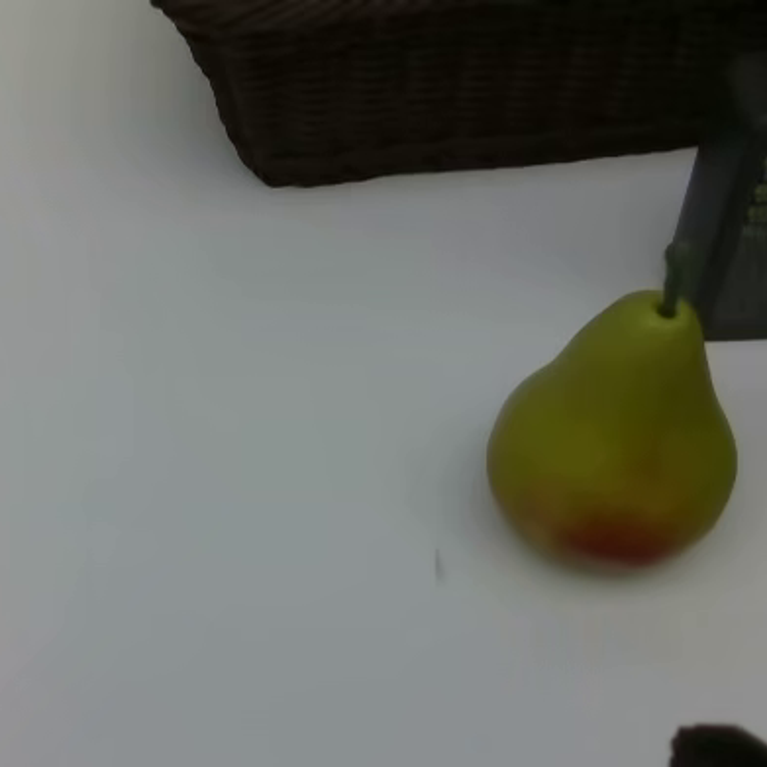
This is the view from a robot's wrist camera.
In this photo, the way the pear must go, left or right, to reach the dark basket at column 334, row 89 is left.
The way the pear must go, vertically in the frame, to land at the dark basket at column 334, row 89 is up.
